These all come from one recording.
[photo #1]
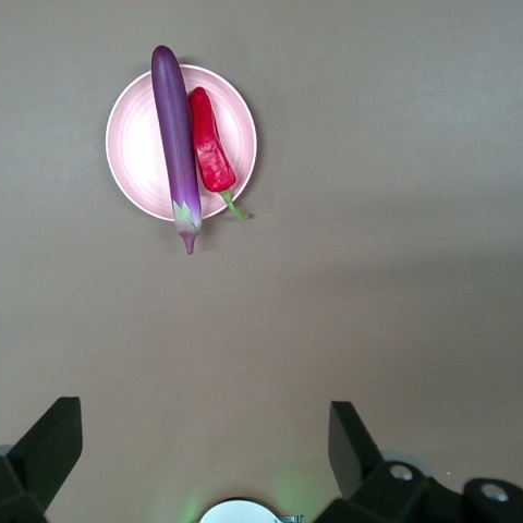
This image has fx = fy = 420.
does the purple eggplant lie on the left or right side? left
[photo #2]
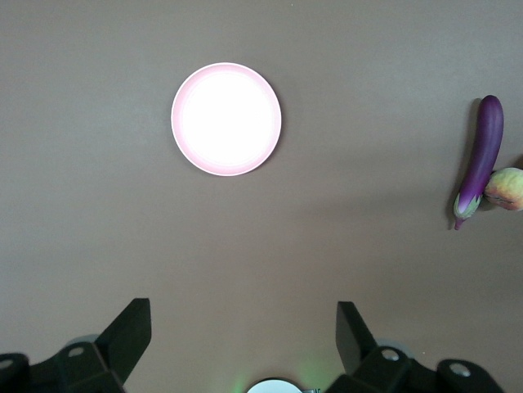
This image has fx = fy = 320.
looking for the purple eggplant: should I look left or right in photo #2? right
